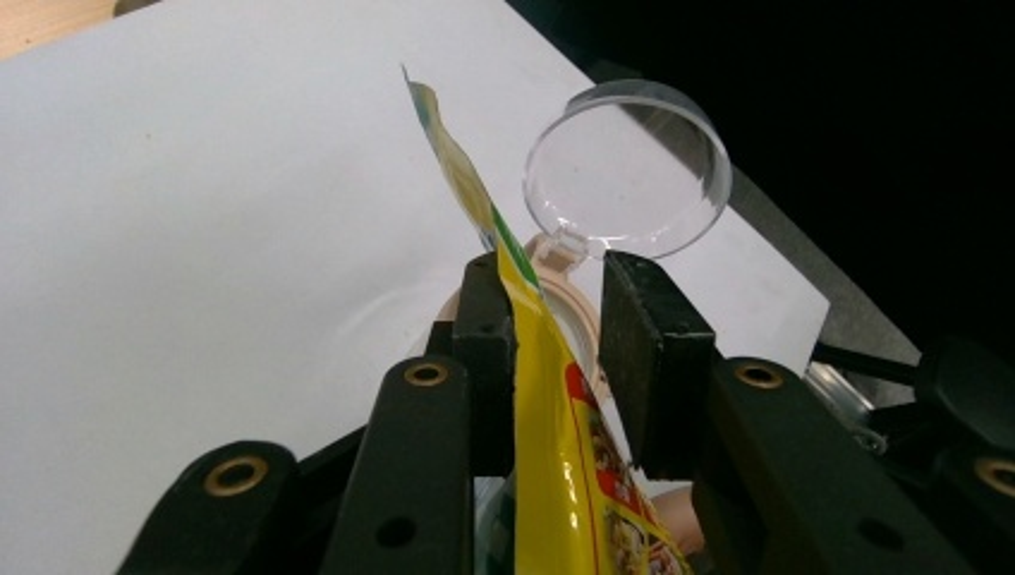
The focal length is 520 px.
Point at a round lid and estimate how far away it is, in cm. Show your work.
Location: (628, 173)
Endpoints: (527, 168), (731, 168)
Span in the image = 731 − 527 = 204 px
True span ≈ 7.6 cm
Distance from the camera = focal length × true span ÷ span in the image = 520 × 7.6 ÷ 204 = 19.4 cm
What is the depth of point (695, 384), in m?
0.08
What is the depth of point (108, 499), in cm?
22.3
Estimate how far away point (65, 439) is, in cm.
22.5
